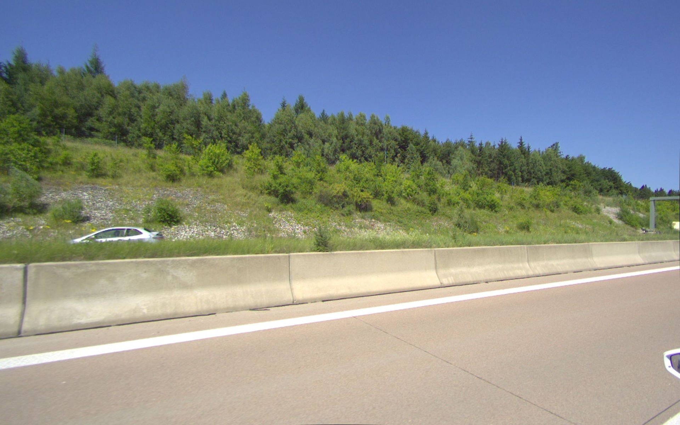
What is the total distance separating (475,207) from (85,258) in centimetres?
5160

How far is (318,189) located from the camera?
124 ft

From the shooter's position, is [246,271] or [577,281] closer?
[246,271]

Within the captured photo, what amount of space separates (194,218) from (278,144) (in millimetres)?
39504

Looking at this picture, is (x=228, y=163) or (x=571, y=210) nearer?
(x=228, y=163)

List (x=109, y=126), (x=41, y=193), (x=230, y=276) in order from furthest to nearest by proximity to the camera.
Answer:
(x=109, y=126)
(x=41, y=193)
(x=230, y=276)

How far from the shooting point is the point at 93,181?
30.5 meters

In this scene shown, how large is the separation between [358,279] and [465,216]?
3936 centimetres

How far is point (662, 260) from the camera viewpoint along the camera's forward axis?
13.4 metres

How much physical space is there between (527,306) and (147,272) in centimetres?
608

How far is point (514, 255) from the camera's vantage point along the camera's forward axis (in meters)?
9.40

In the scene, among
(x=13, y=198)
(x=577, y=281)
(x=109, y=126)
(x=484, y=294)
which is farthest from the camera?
(x=109, y=126)

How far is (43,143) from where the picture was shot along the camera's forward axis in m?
32.5

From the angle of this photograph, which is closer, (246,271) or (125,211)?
(246,271)

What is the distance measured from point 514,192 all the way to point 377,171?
94.5 feet

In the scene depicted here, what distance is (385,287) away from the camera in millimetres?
6894

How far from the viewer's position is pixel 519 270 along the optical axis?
9.28 meters

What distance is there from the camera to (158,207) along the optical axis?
89.7ft

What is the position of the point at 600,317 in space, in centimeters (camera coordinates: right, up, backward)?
(400, -153, -540)

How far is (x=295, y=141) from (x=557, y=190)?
56.2 m

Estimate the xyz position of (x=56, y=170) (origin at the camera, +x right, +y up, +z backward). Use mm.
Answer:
(-24346, 3659, -29625)

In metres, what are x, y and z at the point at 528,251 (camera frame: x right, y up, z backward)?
(5.25, -0.99, -9.83)

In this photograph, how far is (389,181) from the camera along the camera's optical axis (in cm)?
4798
